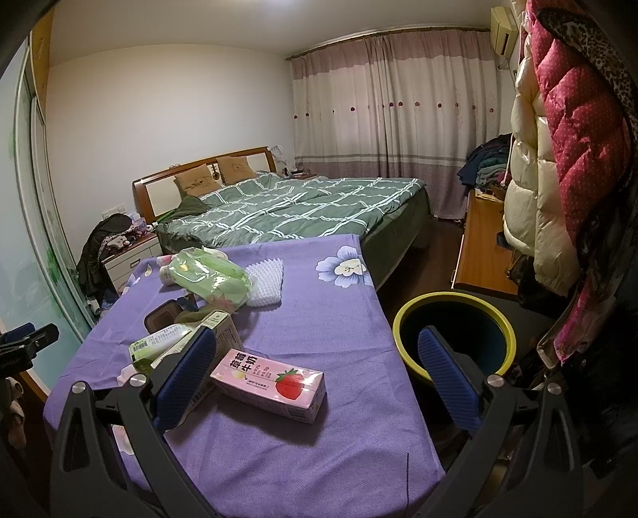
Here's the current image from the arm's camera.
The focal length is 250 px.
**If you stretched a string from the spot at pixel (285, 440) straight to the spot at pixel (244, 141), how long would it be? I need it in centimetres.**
Estimated: 329.1 centimetres.

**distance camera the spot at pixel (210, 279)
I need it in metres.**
I'd say 0.342 metres.

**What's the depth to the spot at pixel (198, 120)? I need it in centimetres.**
225.6 centimetres.

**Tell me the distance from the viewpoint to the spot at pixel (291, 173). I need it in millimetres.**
It's 3539 millimetres away.

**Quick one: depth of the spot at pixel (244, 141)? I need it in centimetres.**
It's roughly 284.1 centimetres from the lens.

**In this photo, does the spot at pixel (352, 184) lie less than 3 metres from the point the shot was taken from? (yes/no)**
yes

